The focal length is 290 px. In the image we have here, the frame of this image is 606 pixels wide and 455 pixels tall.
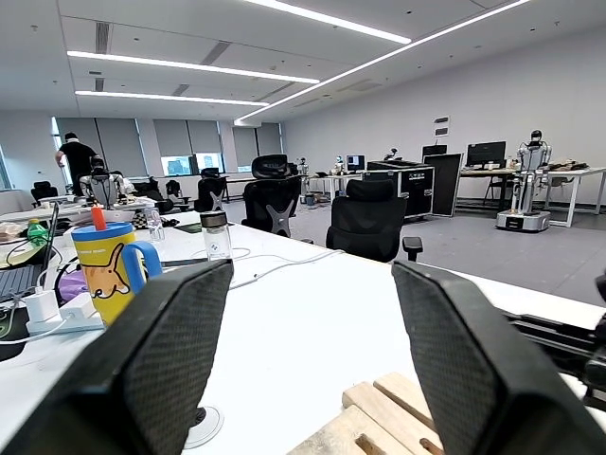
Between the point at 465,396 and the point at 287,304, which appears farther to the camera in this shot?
the point at 287,304

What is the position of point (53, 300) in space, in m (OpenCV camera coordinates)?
(-0.503, 0.103, 0.564)

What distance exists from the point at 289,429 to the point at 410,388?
14.3 cm

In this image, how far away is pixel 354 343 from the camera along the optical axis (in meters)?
0.452

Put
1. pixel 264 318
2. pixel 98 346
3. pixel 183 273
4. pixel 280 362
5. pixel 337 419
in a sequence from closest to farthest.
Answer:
pixel 98 346 < pixel 183 273 < pixel 337 419 < pixel 280 362 < pixel 264 318

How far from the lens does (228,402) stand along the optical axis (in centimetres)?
35.6

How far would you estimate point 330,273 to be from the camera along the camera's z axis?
75.0cm

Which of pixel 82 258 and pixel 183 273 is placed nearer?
pixel 183 273

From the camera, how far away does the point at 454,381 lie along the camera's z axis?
6.4cm

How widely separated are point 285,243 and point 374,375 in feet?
2.397

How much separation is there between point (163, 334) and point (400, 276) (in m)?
0.068

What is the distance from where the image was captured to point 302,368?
1.331ft

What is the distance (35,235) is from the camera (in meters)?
1.060

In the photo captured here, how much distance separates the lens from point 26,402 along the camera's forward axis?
1.234ft

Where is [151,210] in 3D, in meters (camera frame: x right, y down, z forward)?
(-0.682, -0.158, 1.241)

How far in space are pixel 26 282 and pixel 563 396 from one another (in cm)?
113.4

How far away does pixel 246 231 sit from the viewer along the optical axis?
4.354ft

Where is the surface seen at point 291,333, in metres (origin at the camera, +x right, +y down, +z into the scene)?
(-0.031, 0.148, 0.493)

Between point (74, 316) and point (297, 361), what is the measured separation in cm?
43.4

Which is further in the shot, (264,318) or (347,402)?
(264,318)

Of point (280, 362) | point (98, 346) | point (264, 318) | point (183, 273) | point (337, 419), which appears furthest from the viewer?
point (264, 318)

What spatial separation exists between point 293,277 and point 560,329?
569 mm

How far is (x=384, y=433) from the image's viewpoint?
0.896 ft
